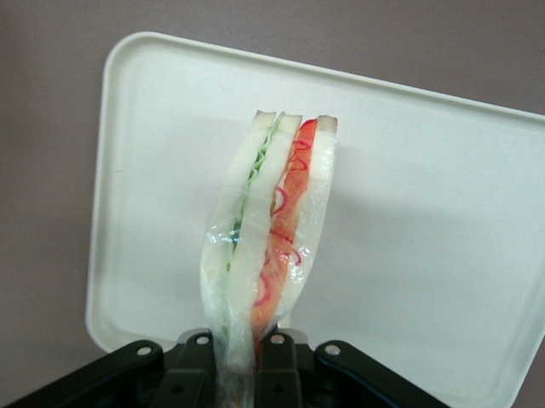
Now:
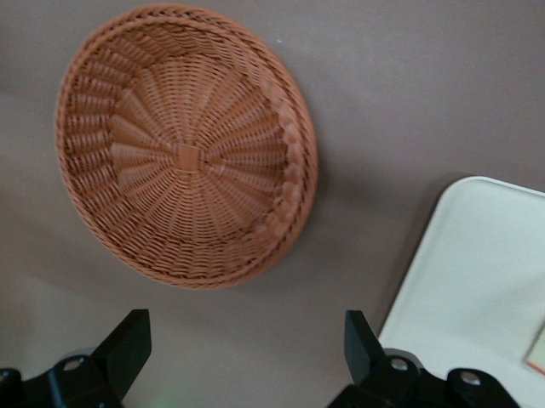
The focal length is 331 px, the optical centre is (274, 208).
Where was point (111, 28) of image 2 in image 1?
out of view
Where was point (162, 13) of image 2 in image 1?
out of view
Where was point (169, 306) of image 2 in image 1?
out of view
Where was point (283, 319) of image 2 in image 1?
out of view
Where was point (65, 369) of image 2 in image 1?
on the gripper
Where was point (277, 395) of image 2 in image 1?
out of view
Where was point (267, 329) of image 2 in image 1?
out of view
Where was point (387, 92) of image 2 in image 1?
out of view
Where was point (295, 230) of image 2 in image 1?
out of view
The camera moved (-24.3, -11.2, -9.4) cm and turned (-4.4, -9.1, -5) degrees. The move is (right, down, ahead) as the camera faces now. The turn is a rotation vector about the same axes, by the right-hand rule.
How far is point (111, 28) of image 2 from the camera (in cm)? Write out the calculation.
In image 1: out of view, so can't triangulate
Estimated depth ~ 31.1 cm
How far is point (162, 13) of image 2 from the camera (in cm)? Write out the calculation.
In image 1: out of view, so can't triangulate
Estimated depth ~ 29.9 cm
